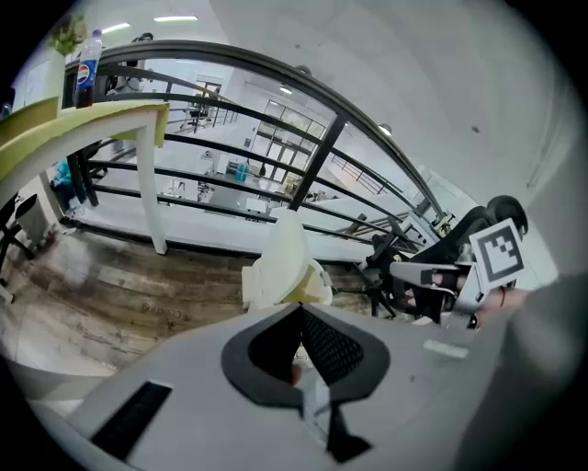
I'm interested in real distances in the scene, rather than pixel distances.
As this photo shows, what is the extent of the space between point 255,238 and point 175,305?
617 millimetres

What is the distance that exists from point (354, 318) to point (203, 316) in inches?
29.69

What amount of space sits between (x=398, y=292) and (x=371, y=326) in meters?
0.82

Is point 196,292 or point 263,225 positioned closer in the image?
point 196,292

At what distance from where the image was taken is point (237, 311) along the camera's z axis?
2.102 feet

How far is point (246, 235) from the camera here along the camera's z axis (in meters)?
0.91

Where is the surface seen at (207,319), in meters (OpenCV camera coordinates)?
(-0.428, 0.411, 0.541)

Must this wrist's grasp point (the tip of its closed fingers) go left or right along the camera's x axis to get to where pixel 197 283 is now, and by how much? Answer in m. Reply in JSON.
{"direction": "left", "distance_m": 0.536}

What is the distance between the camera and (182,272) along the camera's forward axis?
0.63 metres

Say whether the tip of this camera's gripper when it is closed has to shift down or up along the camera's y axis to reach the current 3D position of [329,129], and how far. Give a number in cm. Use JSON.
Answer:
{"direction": "up", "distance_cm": 55.2}

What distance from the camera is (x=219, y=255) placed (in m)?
0.81

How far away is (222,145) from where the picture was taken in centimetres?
52.0

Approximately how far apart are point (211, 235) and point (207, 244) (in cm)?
6.8

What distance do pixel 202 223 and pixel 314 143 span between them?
820 mm

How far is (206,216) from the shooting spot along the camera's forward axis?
0.85 meters

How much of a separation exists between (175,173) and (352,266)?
1.47m

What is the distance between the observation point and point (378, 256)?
81.1 cm

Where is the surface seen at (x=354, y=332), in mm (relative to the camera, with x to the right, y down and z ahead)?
(30, 51, 60)

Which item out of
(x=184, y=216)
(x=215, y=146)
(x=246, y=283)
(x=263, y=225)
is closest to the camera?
(x=246, y=283)

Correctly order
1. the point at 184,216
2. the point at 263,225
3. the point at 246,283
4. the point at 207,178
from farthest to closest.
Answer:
the point at 263,225 > the point at 184,216 > the point at 207,178 > the point at 246,283

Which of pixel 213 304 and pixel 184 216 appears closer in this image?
pixel 213 304

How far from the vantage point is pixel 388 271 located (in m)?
0.72

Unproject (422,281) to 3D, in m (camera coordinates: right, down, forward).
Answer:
(0.172, 0.064, 0.145)

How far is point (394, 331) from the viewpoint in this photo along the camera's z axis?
0.05 metres

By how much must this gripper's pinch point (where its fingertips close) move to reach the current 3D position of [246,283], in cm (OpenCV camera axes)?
(-15.5, 9.4, 28.0)

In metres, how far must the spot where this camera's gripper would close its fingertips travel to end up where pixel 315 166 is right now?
0.71
